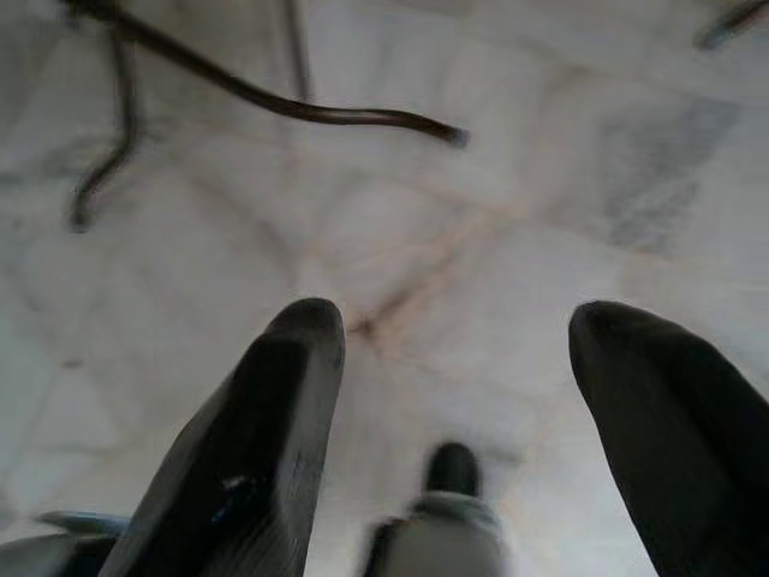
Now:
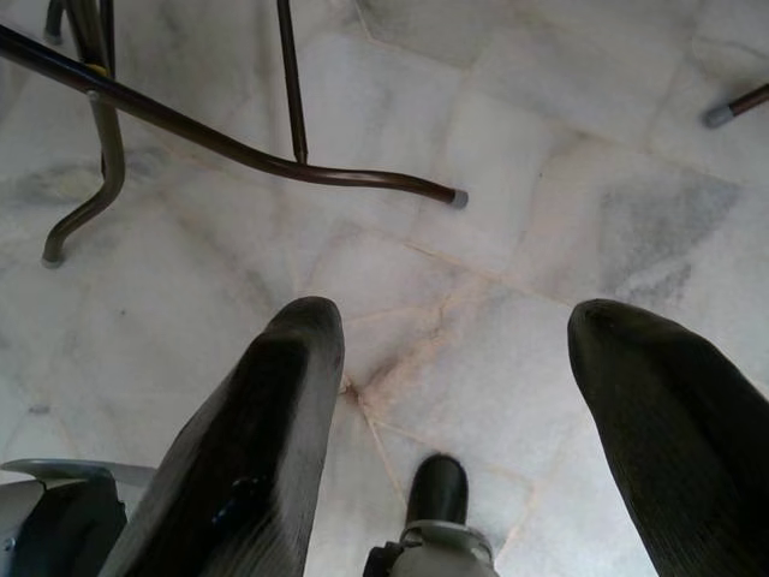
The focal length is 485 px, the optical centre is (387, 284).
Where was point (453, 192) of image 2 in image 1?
[455, 131]
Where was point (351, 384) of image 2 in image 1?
[364, 319]
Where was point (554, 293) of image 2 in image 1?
[558, 221]
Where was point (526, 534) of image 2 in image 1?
[542, 451]
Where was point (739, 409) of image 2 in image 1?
on the gripper
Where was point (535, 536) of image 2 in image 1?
[550, 453]
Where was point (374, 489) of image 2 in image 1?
[391, 417]
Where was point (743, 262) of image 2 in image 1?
[747, 178]
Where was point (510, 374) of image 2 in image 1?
[518, 300]
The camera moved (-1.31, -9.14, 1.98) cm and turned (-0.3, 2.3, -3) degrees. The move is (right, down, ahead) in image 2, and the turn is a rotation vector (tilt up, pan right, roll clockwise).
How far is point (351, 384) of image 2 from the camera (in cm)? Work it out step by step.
Match in image 1: (364, 319)
Lens distortion: small
Corrected for the turn = (364, 319) rotated by (0.3, -2.3, 3) degrees = (343, 315)
Parallax in y = 315 - 384 = -69 px
Pixels from centre = 315 - 284 = 31 px
Depth = (focal length * move down - pixels from centre * move ahead) / parallax = (485 * (-9.14) - 31 * 1.98) / (-69) = (-4432.9 - 61.38) / (-69) = -4494.28 / (-69) = 65.1 cm
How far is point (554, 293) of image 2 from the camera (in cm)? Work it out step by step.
Match in image 1: (558, 221)
Lens distortion: small
Corrected for the turn = (558, 221) rotated by (0.3, -2.3, 3) degrees = (540, 228)
Parallax in y = 228 - 293 = -65 px
Pixels from centre = 228 - 284 = -56 px
Depth = (focal length * move down - pixels from centre * move ahead) / parallax = (485 * (-9.14) - (-56) * 1.98) / (-65) = (-4432.9 - (-110.88)) / (-65) = -4322.02 / (-65) = 66.5 cm
